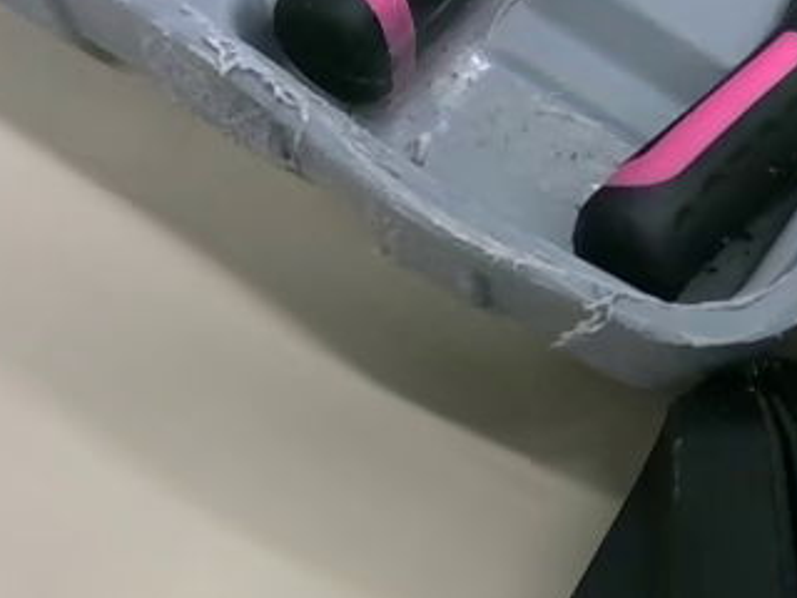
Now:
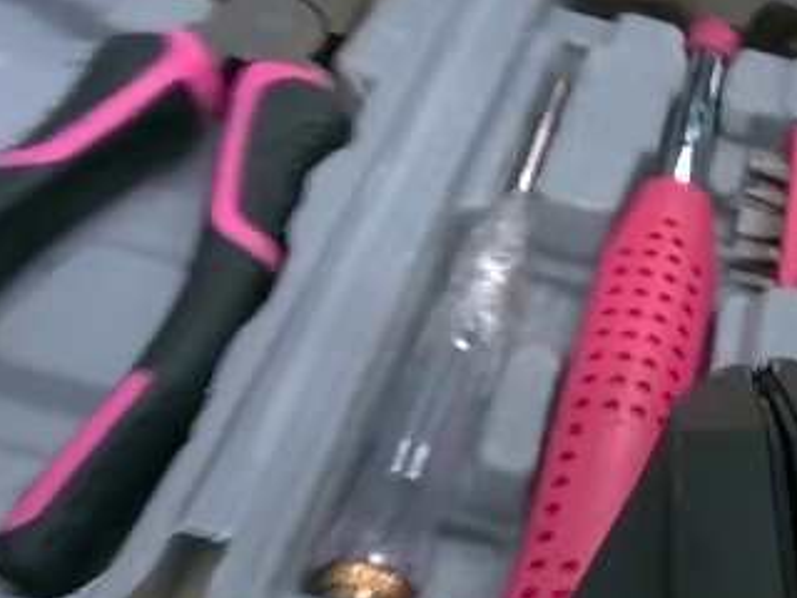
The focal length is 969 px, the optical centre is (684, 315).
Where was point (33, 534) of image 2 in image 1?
[661, 203]
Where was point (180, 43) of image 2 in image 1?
out of view
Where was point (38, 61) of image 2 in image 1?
out of view
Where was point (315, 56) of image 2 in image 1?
out of view
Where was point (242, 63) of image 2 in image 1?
out of view
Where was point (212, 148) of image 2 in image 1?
out of view
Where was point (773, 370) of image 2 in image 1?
on the gripper
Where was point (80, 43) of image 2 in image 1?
out of view
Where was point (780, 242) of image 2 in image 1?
out of view
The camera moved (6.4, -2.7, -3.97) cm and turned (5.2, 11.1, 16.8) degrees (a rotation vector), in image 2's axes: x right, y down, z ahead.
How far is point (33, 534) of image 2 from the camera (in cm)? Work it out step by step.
In image 1: (661, 203)
Lens distortion: too large to triangulate
Depth ~ 12.2 cm
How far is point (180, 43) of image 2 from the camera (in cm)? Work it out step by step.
In image 1: out of view, so can't triangulate
Depth ~ 17.6 cm
